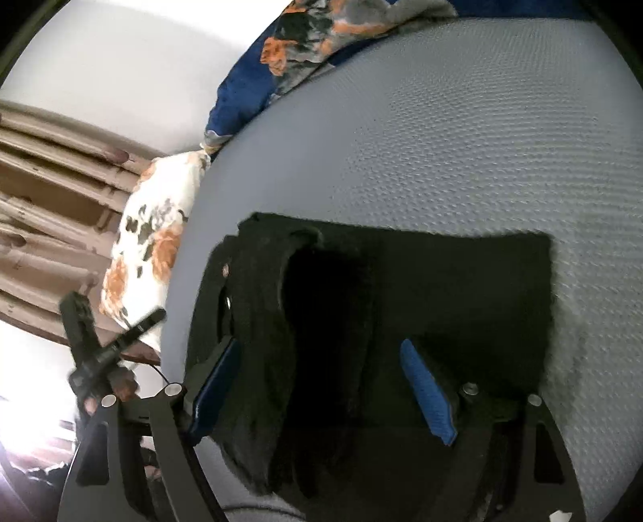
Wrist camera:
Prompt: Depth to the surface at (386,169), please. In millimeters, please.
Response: 167

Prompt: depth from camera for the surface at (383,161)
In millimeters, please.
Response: 170

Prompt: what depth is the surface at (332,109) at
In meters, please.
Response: 0.240

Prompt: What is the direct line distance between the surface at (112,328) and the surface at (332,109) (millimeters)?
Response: 997

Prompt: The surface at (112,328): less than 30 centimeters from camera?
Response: No.

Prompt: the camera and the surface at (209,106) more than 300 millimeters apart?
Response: Yes.

